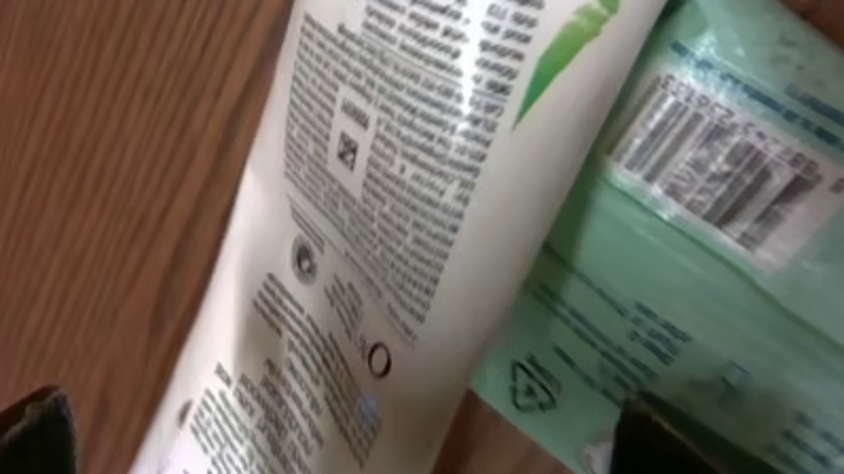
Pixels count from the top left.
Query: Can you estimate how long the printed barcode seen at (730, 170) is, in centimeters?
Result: 2.7
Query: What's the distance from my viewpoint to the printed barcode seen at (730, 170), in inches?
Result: 4.0
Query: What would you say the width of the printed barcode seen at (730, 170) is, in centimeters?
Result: 1.6
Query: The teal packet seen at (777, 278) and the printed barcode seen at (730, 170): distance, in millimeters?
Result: 17
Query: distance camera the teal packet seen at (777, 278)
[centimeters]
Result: 10.1
